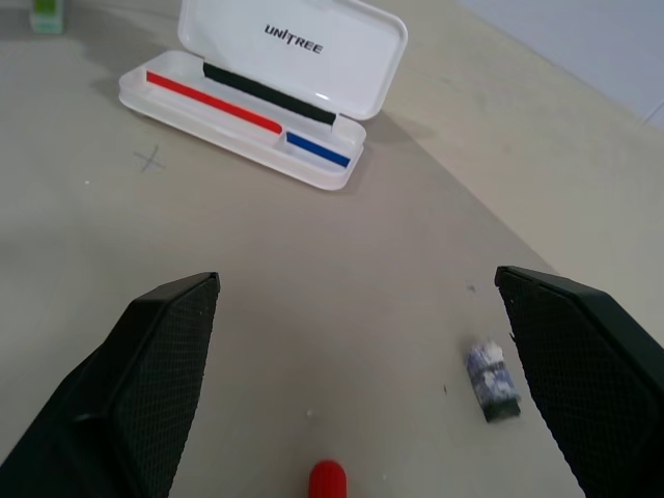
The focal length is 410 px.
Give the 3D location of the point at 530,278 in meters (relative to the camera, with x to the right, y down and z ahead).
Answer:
(0.044, 0.007, 0.088)

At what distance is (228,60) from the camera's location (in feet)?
1.096

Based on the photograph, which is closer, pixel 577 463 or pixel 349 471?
pixel 577 463

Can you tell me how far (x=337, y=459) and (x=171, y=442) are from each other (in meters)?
0.136

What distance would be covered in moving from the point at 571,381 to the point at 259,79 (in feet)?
1.093

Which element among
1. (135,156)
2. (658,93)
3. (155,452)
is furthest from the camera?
(658,93)

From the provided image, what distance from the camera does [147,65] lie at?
31.6cm

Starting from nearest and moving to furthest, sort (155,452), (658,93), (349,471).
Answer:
1. (155,452)
2. (349,471)
3. (658,93)

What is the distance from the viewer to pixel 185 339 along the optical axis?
79mm

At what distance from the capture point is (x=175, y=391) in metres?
0.073

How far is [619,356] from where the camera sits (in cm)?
6.2

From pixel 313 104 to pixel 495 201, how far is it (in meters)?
0.180

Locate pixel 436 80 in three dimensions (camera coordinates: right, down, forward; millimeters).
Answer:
(135, -208, 500)

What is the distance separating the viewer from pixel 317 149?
32.5 centimetres

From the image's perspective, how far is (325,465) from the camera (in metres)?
0.181

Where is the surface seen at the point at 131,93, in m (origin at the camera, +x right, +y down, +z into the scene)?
(-0.150, -0.118, 0.308)

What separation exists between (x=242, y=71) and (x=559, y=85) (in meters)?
0.483

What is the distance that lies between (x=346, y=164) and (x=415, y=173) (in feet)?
0.235

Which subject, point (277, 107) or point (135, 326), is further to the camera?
point (277, 107)

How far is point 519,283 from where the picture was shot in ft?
0.300

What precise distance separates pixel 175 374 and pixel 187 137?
0.272 meters

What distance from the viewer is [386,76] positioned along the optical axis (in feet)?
1.095

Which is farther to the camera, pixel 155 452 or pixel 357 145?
pixel 357 145
